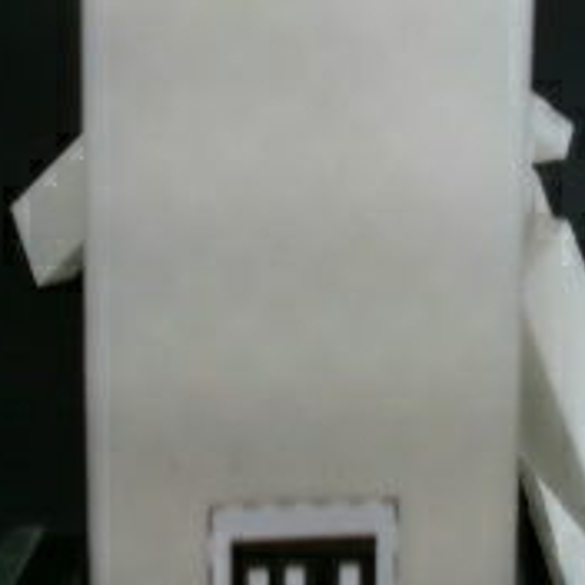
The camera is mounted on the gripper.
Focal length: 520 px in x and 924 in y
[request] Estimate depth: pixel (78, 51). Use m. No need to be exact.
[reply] 0.24 metres.
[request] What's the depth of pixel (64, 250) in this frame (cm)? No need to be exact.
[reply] 21 centimetres.
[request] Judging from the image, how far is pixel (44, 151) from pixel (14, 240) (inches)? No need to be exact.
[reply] 1 inch.
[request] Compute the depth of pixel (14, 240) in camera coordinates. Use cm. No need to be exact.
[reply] 24 centimetres.
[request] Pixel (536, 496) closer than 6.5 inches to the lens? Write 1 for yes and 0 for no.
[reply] 0
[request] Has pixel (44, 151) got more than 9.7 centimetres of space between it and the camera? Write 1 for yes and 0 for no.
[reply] 1
